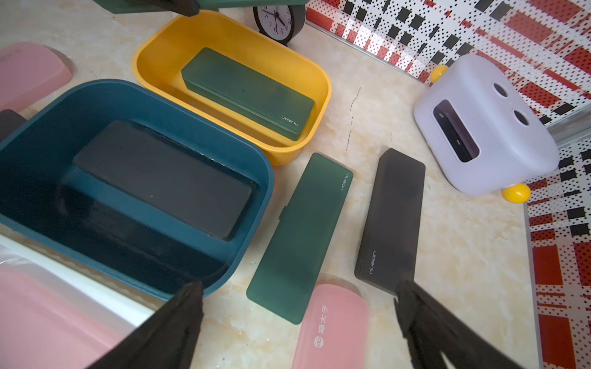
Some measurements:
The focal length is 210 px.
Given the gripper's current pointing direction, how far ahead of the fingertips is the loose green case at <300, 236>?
143 mm more.

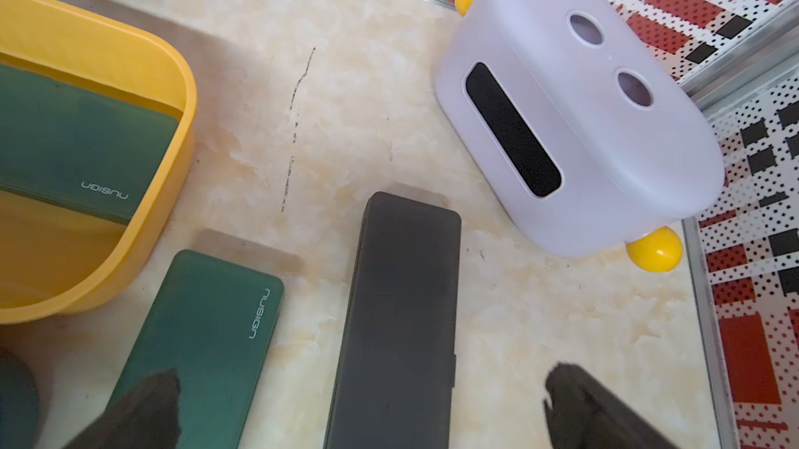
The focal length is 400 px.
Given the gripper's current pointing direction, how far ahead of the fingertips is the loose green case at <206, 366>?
89 mm more.

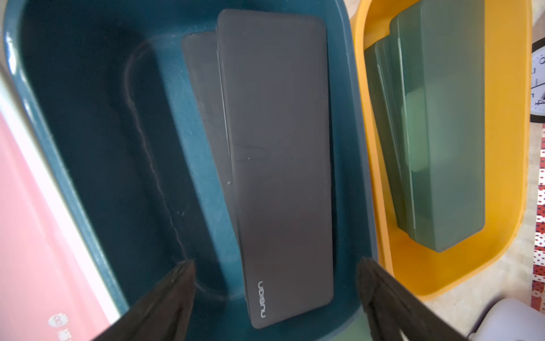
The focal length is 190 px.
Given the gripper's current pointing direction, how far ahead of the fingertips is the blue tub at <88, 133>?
40 mm more.

